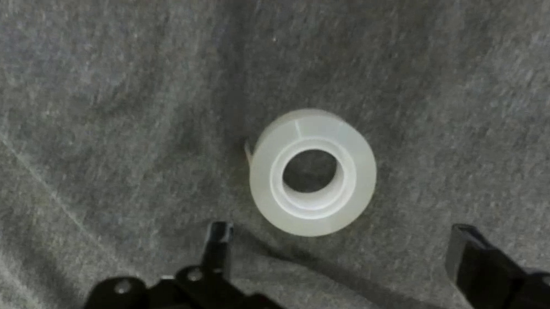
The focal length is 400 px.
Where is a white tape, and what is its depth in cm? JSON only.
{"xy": [315, 225], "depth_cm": 18.5}
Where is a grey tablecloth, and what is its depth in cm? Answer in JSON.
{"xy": [494, 132], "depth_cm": 18.2}
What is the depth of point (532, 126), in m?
0.181
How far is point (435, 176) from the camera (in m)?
0.190
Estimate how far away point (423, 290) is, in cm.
21.2
